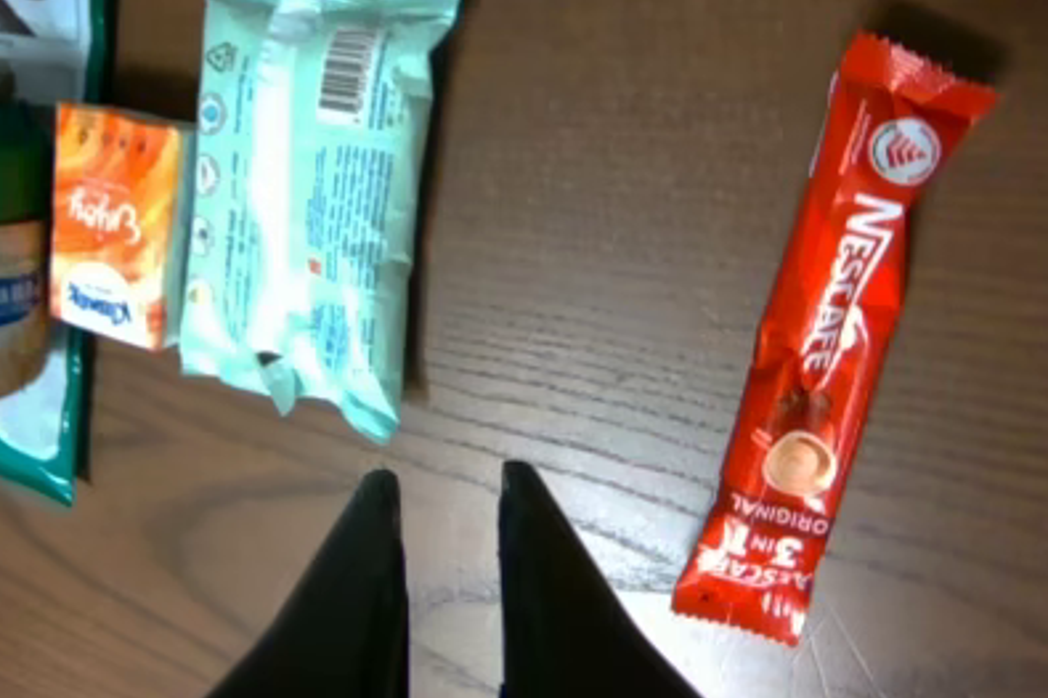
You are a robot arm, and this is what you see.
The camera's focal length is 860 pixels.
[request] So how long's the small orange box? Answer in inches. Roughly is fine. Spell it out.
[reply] three inches
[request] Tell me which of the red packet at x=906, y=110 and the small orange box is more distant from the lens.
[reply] the small orange box
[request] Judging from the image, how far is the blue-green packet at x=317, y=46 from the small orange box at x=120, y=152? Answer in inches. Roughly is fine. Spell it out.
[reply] three inches
